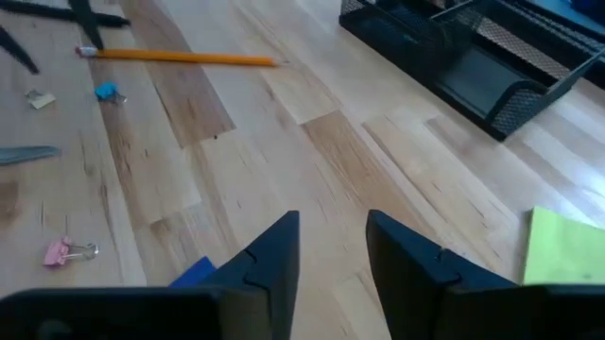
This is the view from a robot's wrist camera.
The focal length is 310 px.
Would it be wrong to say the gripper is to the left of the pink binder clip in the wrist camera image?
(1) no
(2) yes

2

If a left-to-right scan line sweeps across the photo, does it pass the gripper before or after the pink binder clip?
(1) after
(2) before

1

